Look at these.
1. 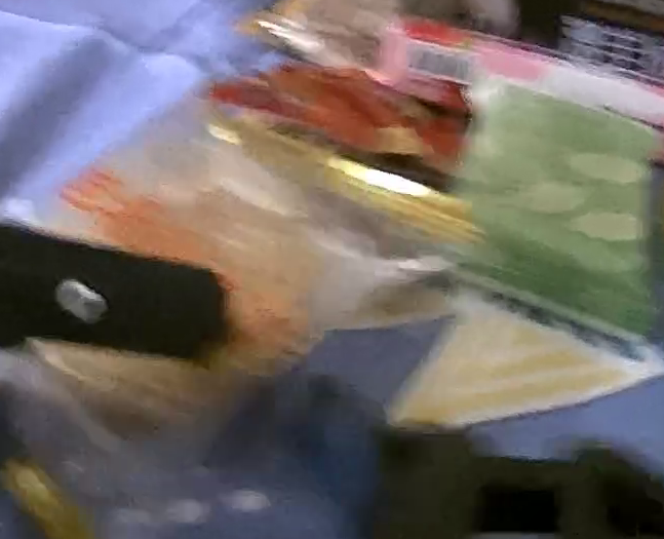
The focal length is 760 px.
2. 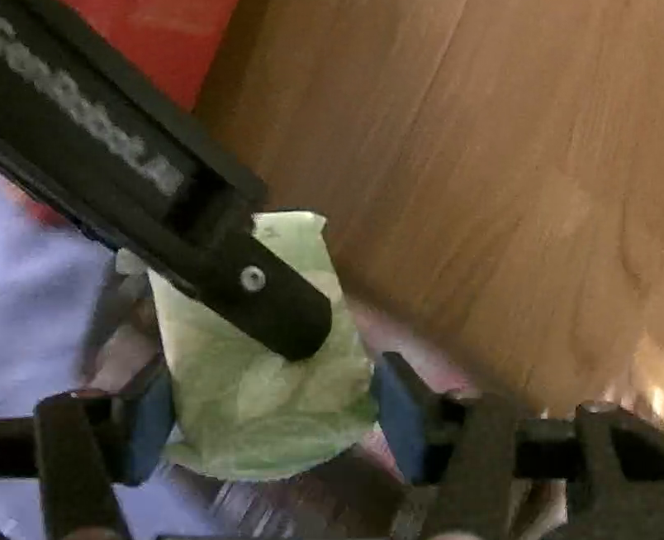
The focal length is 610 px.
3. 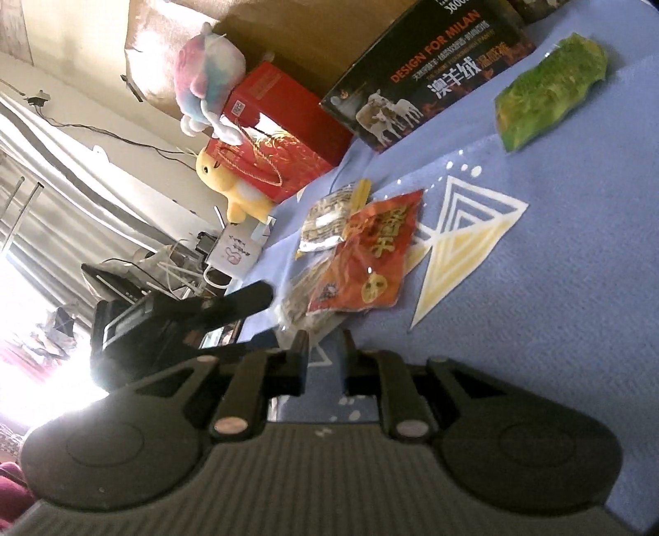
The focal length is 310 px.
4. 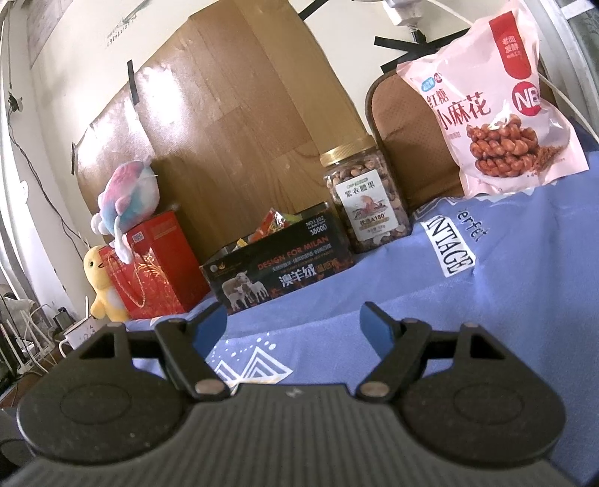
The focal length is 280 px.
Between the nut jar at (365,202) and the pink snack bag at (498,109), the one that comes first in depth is the pink snack bag.
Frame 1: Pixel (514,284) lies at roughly 19 cm from the camera.
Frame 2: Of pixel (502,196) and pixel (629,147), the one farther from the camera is pixel (502,196).
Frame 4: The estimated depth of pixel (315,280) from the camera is 37 cm.
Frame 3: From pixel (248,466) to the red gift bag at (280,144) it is 47 cm.
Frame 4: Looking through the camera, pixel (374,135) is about 42 cm away.
